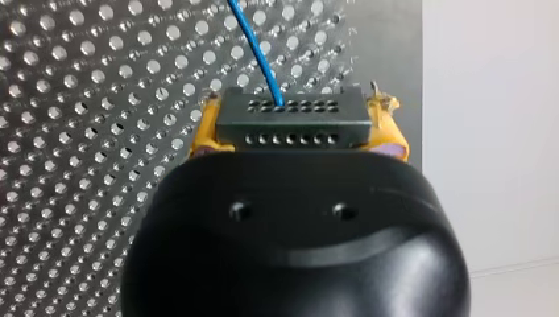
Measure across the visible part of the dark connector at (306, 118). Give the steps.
Real span: about 4.7 cm
Edges: (216, 118), (369, 118)
Span in pixels = 369 - 216 = 153 px
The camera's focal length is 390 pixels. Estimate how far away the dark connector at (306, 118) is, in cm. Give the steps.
Distance from the camera = focal length * real span / span in pixels = 390 * 4.7 / 153 = 12.0 cm
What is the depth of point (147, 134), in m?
0.304
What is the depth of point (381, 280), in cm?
7.0
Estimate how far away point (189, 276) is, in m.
0.071
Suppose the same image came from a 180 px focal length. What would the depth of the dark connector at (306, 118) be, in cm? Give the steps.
Distance from the camera = focal length * real span / span in pixels = 180 * 4.7 / 153 = 5.5 cm
